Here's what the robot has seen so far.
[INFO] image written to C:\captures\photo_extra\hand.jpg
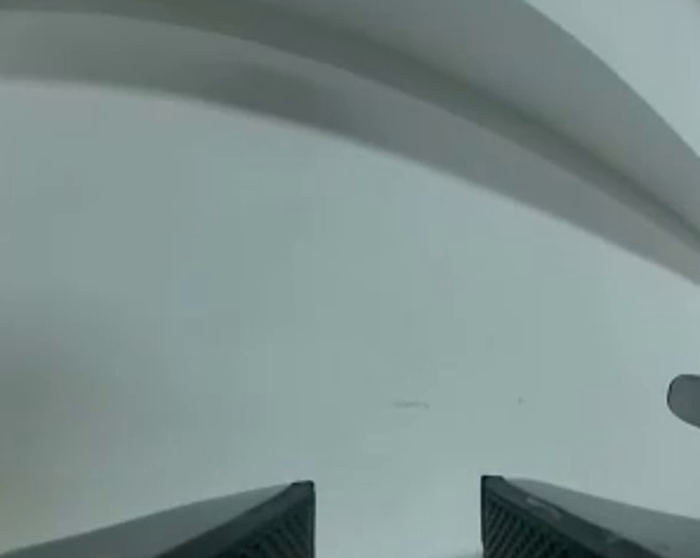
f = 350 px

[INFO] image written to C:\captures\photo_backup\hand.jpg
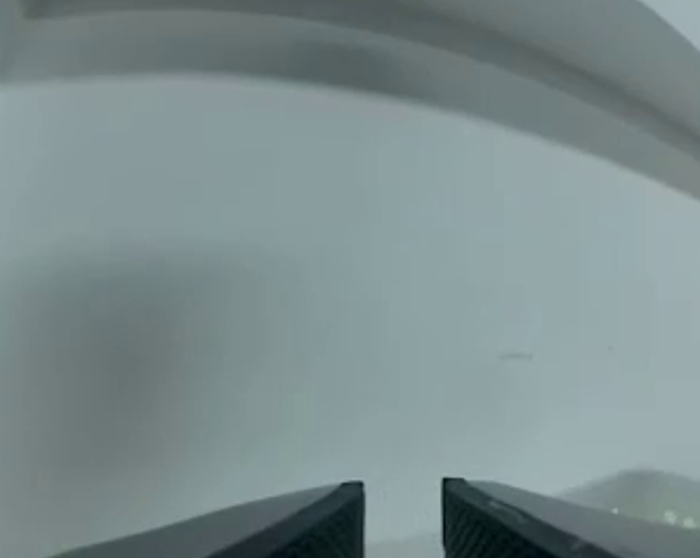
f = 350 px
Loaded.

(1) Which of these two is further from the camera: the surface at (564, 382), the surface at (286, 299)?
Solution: the surface at (564, 382)
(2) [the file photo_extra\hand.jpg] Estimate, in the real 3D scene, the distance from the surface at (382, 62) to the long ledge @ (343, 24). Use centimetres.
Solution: 6.7cm
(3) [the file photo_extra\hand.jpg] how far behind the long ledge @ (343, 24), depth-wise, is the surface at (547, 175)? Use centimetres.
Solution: 11.5cm
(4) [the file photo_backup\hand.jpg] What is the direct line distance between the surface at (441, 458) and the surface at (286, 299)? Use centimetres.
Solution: 22.7cm
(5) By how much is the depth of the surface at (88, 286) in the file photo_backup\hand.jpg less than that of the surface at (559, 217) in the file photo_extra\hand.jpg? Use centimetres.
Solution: 21.3cm
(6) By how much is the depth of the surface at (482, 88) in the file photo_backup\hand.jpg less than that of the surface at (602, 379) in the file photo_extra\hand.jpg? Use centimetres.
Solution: 9.7cm
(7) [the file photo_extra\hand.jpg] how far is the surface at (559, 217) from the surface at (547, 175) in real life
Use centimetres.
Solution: 7.0cm
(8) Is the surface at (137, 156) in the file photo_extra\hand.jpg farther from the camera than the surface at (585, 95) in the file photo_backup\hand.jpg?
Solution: nope
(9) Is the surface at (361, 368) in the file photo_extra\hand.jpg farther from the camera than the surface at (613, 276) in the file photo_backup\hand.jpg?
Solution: nope
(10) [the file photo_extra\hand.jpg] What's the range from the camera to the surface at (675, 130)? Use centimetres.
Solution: 40.8cm
